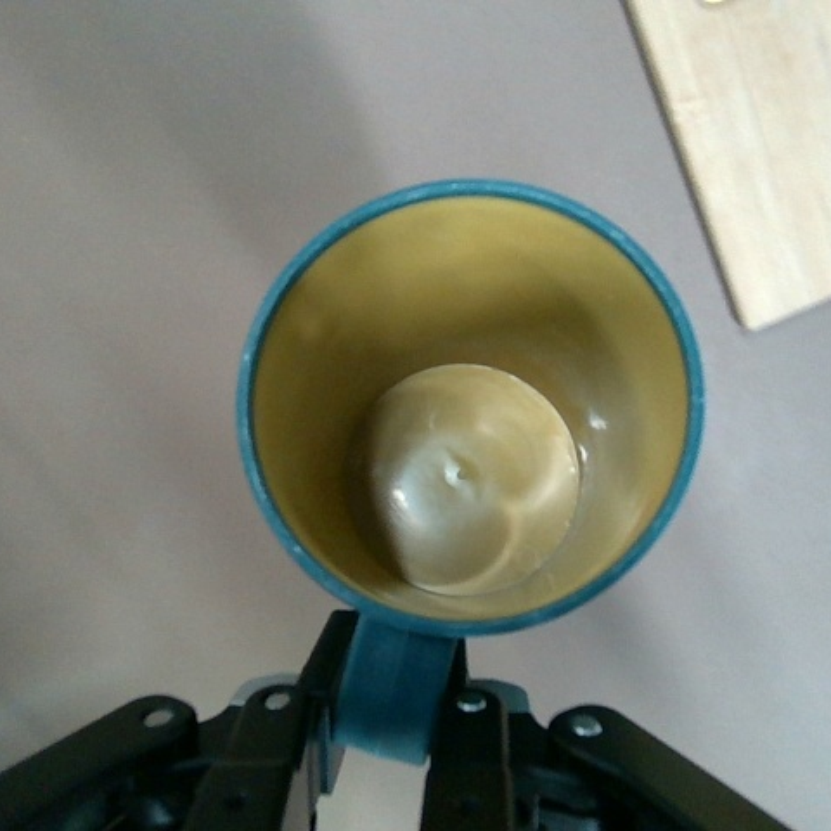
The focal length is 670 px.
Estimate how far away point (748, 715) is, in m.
0.57
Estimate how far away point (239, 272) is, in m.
0.45
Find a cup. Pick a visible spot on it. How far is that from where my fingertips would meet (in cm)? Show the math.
Where the fingertips would meet: pixel (394, 676), depth ~ 16.4 cm
Cup: pixel (471, 388), depth ~ 19.8 cm
Ahead = object depth - fingertip depth = 19.8 - 16.4 = 3.4 cm
Right of the fingertips ~ 2.1 cm
Down from the fingertips ~ -7.2 cm
Total distance = sqrt(ahead**2 + right**2 + down**2) = sqrt(3.4**2 + 2.1**2 + (-7.2)**2) = 8.2 cm
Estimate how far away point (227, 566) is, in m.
0.54
